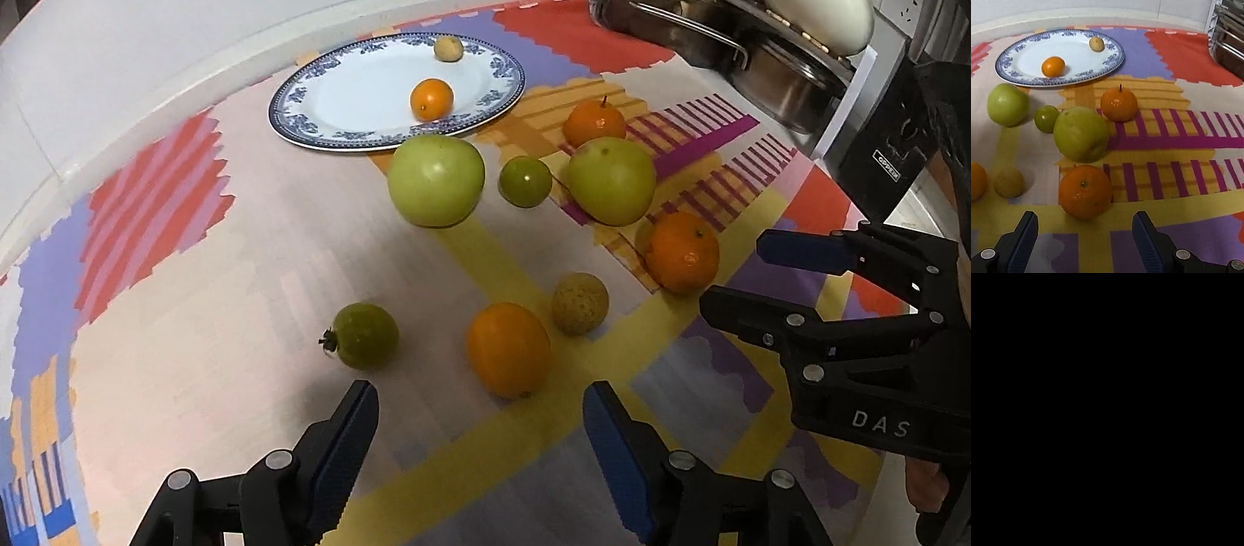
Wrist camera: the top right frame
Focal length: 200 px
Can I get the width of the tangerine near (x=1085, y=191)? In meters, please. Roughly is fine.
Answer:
0.04 m
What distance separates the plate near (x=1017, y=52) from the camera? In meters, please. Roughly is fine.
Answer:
0.32 m
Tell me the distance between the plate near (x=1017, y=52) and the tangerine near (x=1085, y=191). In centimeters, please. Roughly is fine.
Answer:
32 cm
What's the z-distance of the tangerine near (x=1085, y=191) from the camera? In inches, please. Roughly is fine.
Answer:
6 in
